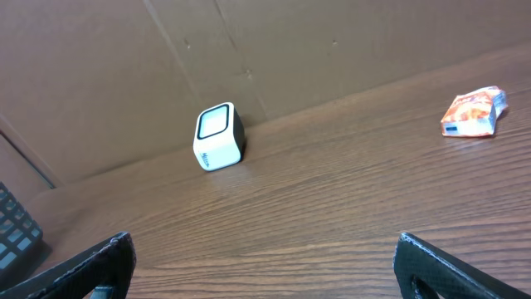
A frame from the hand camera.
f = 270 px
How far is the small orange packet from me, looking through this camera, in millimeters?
In this image, the depth of the small orange packet is roughly 325 mm.
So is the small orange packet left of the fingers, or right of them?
Horizontally, the small orange packet is offset from the gripper to the right.
